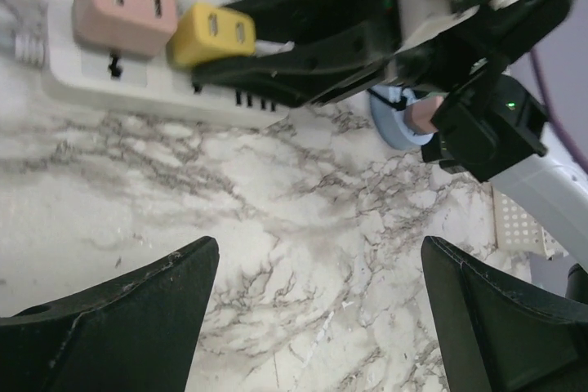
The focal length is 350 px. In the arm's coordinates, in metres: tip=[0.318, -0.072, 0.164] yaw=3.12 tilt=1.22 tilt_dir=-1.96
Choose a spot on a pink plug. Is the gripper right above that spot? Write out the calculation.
Pink plug: pixel (129, 26)
Going straight down, the gripper lands at: (177, 255)
Gap right in the picture ≈ -0.063 m
Gap up in the picture ≈ 0.117 m
Picture right, in the arm's axes = (cos(yaw), sin(yaw)) = (cos(3.12), sin(3.12)) = (-1.000, 0.022)
Picture up, in the arm's axes = (-sin(yaw), cos(yaw)) = (-0.022, -1.000)
Move = gap right × picture right + gap up × picture up = -0.063 × (-1.000, 0.022) + 0.117 × (-0.022, -1.000) = (0.060, -0.118) m
Target = tip + move = (0.318, -0.072) + (0.060, -0.118) = (0.378, -0.190) m
Length of the move = √(0.060² + (-0.118)²) = 0.132 m
Lined up (within 0.02 m)? 0.132 ≥ 0.02, so no
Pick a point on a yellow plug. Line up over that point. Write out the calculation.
Yellow plug: pixel (216, 30)
Going straight down, the gripper lands at: (177, 255)
Gap right in the picture ≈ -0.021 m (as if seen from straight overhead; perspective puts the point's pixel right of the landing spot)
Gap up in the picture ≈ 0.130 m
Picture right, in the arm's axes = (cos(yaw), sin(yaw)) = (cos(3.12), sin(3.12)) = (-1.000, 0.022)
Picture up, in the arm's axes = (-sin(yaw), cos(yaw)) = (-0.022, -1.000)
Move = gap right × picture right + gap up × picture up = -0.021 × (-1.000, 0.022) + 0.130 × (-0.022, -1.000) = (0.018, -0.130) m
Target = tip + move = (0.318, -0.072) + (0.018, -0.130) = (0.336, -0.202) m
Length of the move = √(0.018² + (-0.130)²) = 0.131 m
Lined up before moving (within 0.02 m)? 0.131 ≥ 0.02, so no
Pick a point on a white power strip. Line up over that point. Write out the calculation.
White power strip: pixel (150, 90)
Going straight down, the gripper lands at: (177, 255)
Gap right in the picture ≈ -0.039 m
Gap up in the picture ≈ 0.102 m
Picture right, in the arm's axes = (cos(yaw), sin(yaw)) = (cos(3.12), sin(3.12)) = (-1.000, 0.022)
Picture up, in the arm's axes = (-sin(yaw), cos(yaw)) = (-0.022, -1.000)
Move = gap right × picture right + gap up × picture up = -0.039 × (-1.000, 0.022) + 0.102 × (-0.022, -1.000) = (0.037, -0.103) m
Target = tip + move = (0.318, -0.072) + (0.037, -0.103) = (0.355, -0.175) m
Length of the move = √(0.037² + (-0.103)²) = 0.109 m
Lined up before moving (within 0.02 m)? 0.109 ≥ 0.02, so no
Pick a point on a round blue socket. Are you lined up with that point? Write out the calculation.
Round blue socket: pixel (400, 138)
Going straight down, the gripper lands at: (177, 255)
Gap right in the picture ≈ 0.247 m
Gap up in the picture ≈ 0.150 m
Picture right, in the arm's axes = (cos(yaw), sin(yaw)) = (cos(3.12), sin(3.12)) = (-1.000, 0.022)
Picture up, in the arm's axes = (-sin(yaw), cos(yaw)) = (-0.022, -1.000)
Move = gap right × picture right + gap up × picture up = 0.247 × (-1.000, 0.022) + 0.150 × (-0.022, -1.000) = (-0.250, -0.145) m
Target = tip + move = (0.318, -0.072) + (-0.250, -0.145) = (0.068, -0.217) m
Length of the move = √((-0.250)² + (-0.145)²) = 0.289 m
Lined up (within 0.02 m)? 0.289 ≥ 0.02, so no
